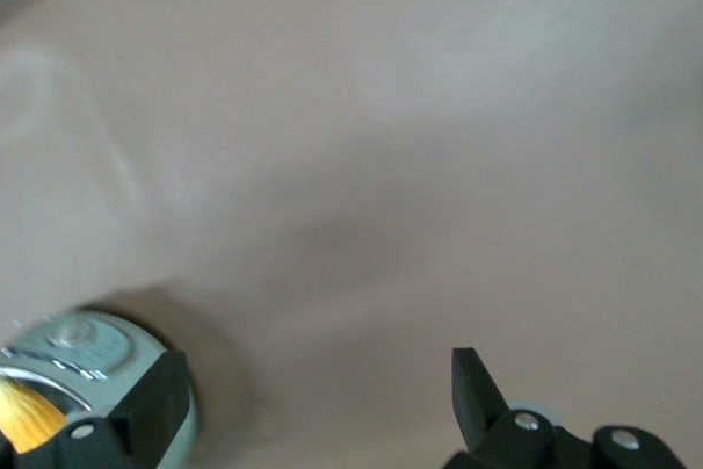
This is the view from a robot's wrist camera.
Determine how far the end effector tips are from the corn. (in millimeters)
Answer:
~448 mm
